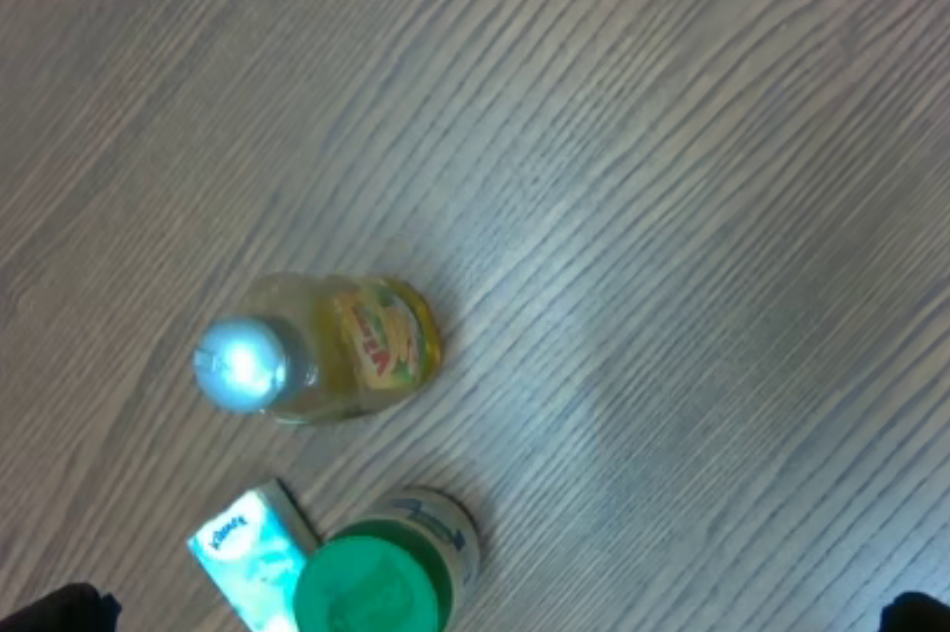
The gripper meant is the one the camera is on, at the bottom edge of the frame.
> Must the jaws be moved left so they line up with the jar lid located at (x=368, y=609)?
1) No
2) Yes
2) Yes
> Along the approach axis only, how far from the fingertips to the jar lid located at (x=368, y=609)?
1) 0.095 meters
2) 0.027 meters
3) 0.177 meters
4) 0.051 meters
3) 0.177 meters
